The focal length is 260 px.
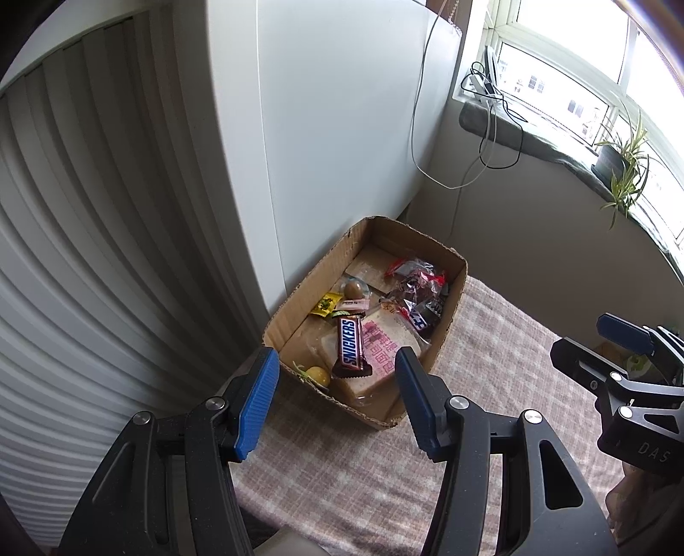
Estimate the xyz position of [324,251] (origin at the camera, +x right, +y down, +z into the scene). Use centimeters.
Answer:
(-1.8, -4.7, 37.3)

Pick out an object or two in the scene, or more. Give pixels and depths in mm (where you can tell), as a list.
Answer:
- small round brown sweet [353,290]: 361 mm
- wrapped bread slice [385,347]: 282 mm
- yellow packet [326,305]: 348 mm
- yellow candy [319,375]: 275 mm
- ribbed grey shutter [86,257]
- shallow cardboard box [325,274]: 345 mm

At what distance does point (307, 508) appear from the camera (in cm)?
20.9

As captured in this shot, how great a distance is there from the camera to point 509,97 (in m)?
0.844

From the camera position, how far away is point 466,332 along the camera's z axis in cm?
35.0

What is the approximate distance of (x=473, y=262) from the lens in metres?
0.820

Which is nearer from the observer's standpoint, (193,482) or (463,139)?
(193,482)

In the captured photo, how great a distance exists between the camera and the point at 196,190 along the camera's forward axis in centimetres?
19.2

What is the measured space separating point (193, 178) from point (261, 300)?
0.143 meters

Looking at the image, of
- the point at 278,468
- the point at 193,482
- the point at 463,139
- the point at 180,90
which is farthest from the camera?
the point at 463,139

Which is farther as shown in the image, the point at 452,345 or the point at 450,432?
the point at 452,345

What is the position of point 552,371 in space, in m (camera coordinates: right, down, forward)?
(0.358, 0.143, 0.312)

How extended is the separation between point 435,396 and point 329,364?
0.215 m

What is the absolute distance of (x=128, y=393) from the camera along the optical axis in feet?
0.972

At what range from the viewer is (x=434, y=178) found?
71.6 centimetres

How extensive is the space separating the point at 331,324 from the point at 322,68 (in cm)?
29.1

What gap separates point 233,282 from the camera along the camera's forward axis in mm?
294

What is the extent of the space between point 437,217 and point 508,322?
20.47 inches
